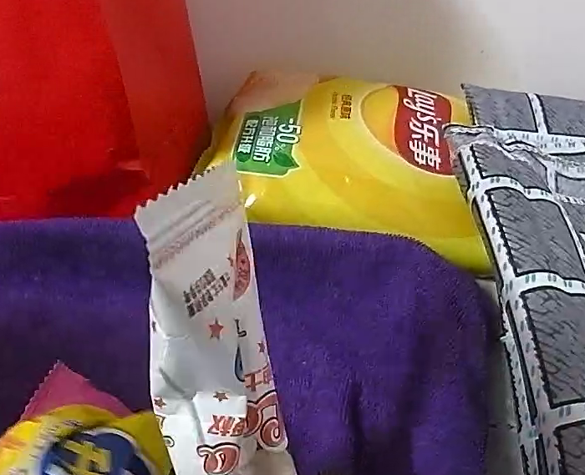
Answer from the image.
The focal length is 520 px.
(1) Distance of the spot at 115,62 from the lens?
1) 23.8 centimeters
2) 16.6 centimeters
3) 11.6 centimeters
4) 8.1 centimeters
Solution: 2
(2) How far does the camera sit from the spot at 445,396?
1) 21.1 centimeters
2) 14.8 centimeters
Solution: 2
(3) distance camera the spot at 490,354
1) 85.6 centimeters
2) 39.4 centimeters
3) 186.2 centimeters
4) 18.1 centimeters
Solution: 4
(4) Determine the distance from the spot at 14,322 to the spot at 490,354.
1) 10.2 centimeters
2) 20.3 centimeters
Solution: 2
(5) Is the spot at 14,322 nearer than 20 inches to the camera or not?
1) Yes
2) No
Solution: 1
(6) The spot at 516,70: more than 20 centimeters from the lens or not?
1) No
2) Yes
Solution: 2
